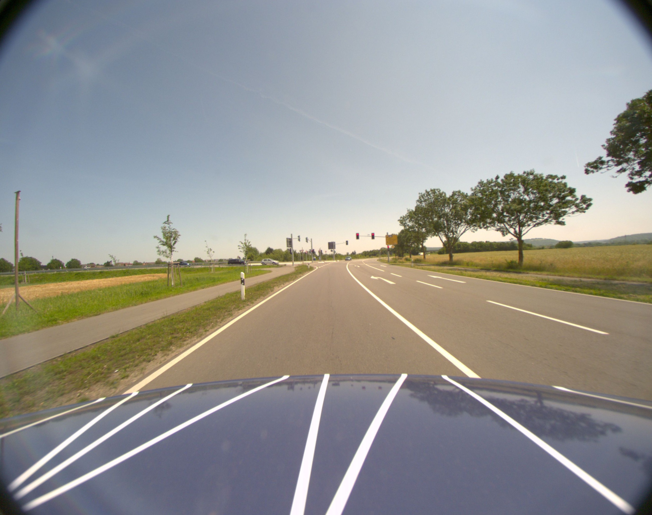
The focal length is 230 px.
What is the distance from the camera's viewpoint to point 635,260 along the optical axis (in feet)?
55.6

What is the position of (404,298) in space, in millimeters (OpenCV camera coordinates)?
(2921, 1456, 8669)

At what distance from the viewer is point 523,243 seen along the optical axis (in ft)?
72.1

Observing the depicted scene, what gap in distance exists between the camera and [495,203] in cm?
2439

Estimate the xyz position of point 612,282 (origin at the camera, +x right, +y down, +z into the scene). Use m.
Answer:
(16.09, 1.27, 12.93)

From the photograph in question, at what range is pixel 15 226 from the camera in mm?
8092

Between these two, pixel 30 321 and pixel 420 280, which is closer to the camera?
pixel 30 321

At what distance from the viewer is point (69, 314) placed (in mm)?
8433

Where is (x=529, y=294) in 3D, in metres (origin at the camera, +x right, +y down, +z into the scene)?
(7.83, 1.34, 8.86)

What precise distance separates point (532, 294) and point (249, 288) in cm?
1374

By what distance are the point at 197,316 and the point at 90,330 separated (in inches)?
117

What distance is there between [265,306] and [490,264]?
27785mm

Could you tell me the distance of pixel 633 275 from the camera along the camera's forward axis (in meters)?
13.4

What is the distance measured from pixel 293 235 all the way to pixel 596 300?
128ft

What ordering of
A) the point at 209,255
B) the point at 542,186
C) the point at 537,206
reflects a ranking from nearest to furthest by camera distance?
the point at 542,186
the point at 537,206
the point at 209,255

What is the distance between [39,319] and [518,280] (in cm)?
2247

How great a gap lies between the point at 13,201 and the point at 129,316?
570 cm

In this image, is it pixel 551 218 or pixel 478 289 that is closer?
pixel 478 289

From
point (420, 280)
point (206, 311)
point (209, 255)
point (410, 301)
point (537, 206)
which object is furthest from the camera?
point (209, 255)

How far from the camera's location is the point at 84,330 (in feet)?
21.7

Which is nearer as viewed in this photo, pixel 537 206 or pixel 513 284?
pixel 513 284

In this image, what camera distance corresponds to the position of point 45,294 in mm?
15466

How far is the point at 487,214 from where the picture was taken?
73.5ft
